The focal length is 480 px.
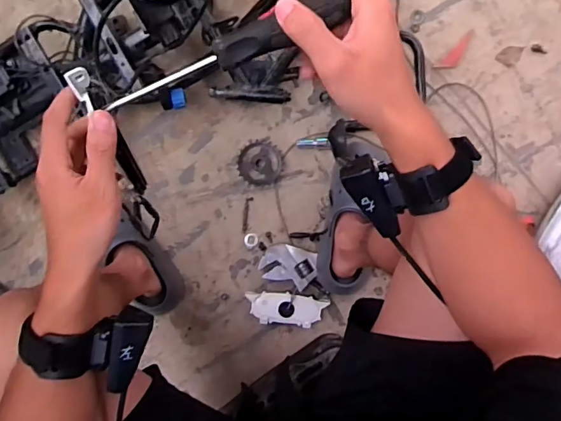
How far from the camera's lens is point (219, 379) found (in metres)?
0.872

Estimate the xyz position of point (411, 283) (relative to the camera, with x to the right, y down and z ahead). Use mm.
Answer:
(132, 74, 480)

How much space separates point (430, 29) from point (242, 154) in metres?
0.429

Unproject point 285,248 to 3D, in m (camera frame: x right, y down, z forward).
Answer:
(0.008, 0.068, 0.841)

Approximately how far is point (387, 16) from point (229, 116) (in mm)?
573

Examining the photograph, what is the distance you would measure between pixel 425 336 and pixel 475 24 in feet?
2.244

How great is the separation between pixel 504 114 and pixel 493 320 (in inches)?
25.45

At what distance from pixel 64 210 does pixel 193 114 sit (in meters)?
0.545

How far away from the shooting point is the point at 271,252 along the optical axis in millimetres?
841

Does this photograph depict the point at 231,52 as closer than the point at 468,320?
Yes

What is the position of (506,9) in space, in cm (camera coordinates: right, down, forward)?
(43.0, -38.3, 90.4)

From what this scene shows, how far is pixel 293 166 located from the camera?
2.867 ft

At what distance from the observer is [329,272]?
0.831 meters

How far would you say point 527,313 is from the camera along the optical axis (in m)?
0.348

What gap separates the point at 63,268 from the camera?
1.189 ft

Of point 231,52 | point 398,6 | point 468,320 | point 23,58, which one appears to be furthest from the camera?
point 398,6

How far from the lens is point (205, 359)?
33.96 inches

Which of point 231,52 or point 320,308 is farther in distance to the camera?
point 320,308

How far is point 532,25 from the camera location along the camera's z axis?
2.968 feet

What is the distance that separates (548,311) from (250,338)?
0.583 meters

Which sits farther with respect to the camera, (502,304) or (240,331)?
(240,331)

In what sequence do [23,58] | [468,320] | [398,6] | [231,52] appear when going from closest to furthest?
[231,52], [468,320], [23,58], [398,6]

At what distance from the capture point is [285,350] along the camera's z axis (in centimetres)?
86.3
